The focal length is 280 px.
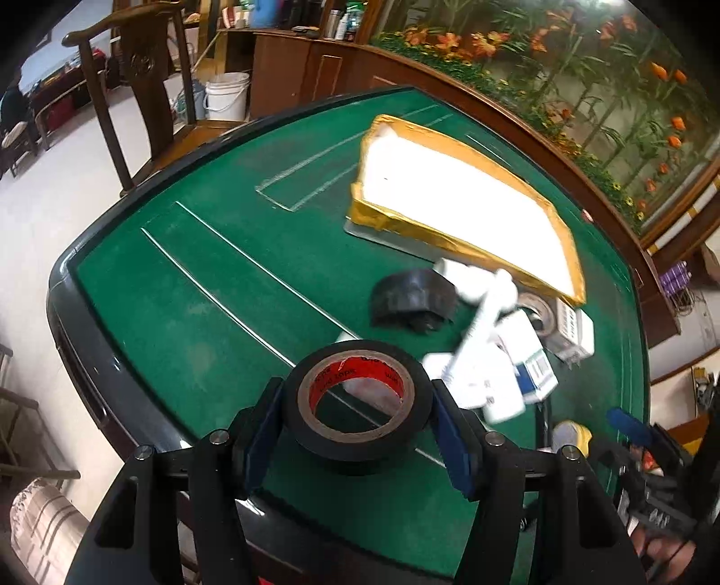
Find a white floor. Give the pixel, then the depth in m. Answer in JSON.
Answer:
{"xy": [463, 204], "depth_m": 0.302}

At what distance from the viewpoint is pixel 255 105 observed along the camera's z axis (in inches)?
51.84

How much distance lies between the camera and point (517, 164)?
48.2 centimetres

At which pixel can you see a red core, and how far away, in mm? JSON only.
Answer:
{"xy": [323, 386], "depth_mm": 115}

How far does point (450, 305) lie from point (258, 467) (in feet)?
0.49

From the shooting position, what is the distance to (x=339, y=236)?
24.0 centimetres

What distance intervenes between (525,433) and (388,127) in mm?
374

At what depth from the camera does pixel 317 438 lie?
0.09 m

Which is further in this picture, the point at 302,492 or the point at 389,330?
the point at 389,330

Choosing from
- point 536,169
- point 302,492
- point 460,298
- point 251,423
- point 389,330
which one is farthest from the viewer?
point 536,169

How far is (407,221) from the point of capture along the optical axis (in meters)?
0.20

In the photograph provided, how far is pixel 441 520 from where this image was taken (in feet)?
0.50

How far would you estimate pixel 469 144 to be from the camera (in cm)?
44.1

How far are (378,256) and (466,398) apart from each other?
0.14 m

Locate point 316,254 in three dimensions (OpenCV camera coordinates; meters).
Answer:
(-0.033, -0.046, 0.225)

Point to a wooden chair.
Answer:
(135, 89)

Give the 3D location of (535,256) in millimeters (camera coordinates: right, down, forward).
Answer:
(238, -71, 304)

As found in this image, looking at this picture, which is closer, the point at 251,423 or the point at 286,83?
the point at 251,423

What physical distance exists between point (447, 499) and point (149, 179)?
40.1cm

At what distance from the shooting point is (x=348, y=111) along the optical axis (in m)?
0.38
